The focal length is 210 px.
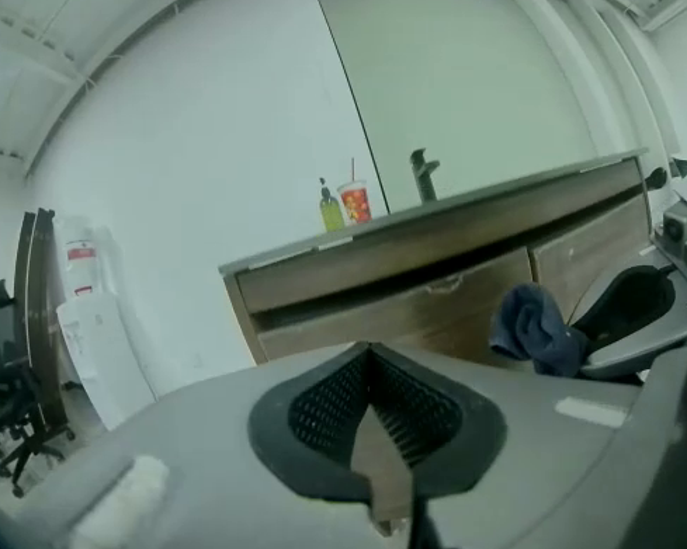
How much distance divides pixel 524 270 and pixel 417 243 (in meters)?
0.158

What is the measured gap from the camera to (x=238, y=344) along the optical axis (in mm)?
913

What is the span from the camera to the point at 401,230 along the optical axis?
0.756 ft

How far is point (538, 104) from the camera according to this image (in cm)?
65.3

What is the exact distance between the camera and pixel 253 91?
68.8cm

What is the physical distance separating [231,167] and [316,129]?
392mm

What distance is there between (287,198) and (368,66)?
79.4 centimetres

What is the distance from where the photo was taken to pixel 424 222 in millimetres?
226

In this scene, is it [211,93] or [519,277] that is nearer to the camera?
[519,277]

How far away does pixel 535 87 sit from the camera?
2.057ft

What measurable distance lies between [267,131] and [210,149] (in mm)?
286

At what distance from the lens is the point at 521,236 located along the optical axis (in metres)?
0.224

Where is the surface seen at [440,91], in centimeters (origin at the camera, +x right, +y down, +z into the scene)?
(46.1, -87.3, 72.6)

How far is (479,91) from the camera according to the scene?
2.284 feet

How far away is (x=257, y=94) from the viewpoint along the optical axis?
0.690m

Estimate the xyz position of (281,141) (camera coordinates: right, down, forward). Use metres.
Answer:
(-0.257, -0.522, 0.727)

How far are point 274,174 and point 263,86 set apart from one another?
0.432 m

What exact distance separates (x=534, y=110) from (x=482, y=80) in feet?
1.147

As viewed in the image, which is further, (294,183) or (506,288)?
(294,183)

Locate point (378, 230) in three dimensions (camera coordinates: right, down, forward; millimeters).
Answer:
(39, -48, 229)
